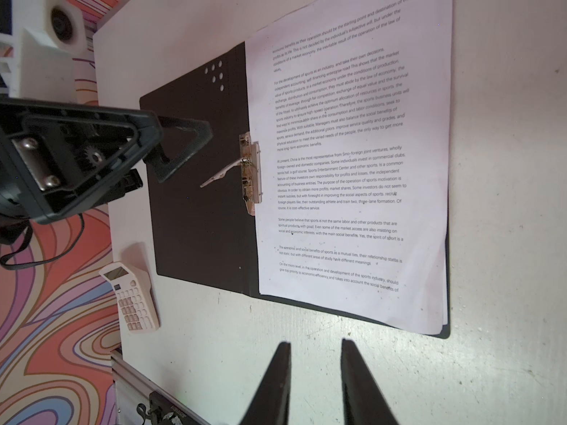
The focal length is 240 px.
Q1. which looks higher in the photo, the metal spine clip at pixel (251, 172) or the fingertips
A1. The metal spine clip at pixel (251, 172).

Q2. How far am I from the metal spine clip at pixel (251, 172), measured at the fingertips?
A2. 0.259 m.

